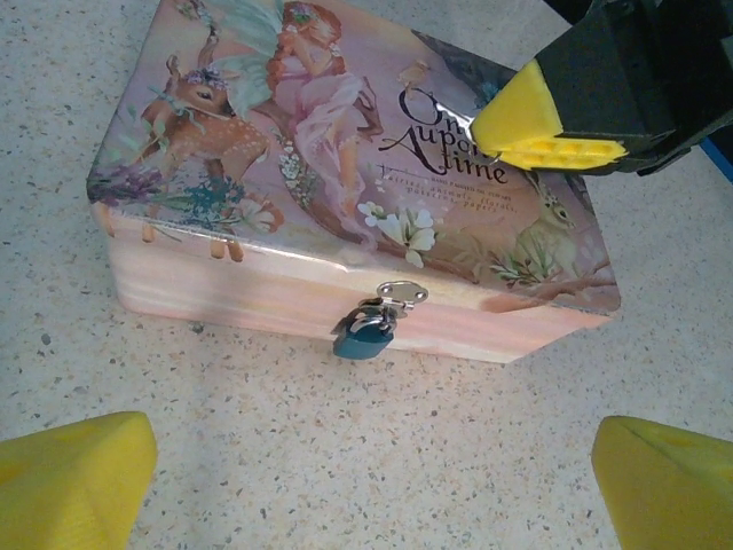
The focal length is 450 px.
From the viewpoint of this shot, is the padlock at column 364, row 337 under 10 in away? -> yes
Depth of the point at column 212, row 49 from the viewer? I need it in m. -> The point at column 212, row 49 sits about 0.200 m away.
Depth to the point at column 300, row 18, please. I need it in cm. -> About 23.5 cm.
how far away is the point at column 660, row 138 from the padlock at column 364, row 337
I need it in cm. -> Best guess: 15.6 cm.
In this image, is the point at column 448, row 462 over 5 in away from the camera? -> yes
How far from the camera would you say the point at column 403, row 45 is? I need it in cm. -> 26.1 cm from the camera.
